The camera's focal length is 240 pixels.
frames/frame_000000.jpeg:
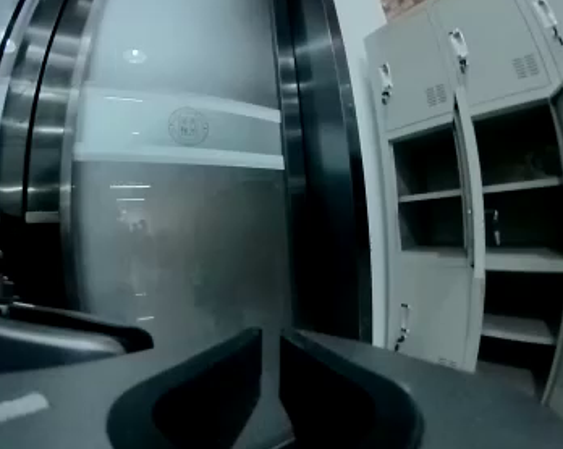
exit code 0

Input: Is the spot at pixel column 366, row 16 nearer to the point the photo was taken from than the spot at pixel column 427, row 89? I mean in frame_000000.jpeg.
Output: No.
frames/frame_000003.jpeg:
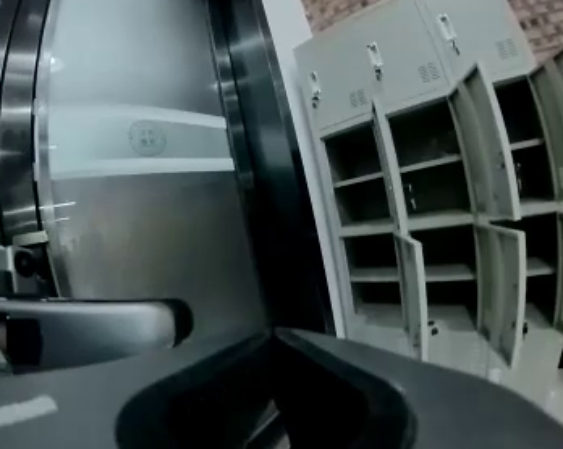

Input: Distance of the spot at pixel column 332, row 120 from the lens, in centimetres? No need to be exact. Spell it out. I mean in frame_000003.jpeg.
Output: Ninety-six centimetres.
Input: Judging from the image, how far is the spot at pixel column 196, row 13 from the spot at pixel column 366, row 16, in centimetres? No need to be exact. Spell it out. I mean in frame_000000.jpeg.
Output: Eighty-three centimetres.
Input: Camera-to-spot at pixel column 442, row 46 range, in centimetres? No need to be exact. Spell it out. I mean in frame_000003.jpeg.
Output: Sixty-four centimetres.
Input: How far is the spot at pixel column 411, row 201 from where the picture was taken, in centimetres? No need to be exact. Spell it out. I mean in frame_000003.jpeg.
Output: One hundred two centimetres.
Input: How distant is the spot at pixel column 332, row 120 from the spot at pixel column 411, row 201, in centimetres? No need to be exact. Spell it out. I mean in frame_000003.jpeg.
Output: Fifty centimetres.
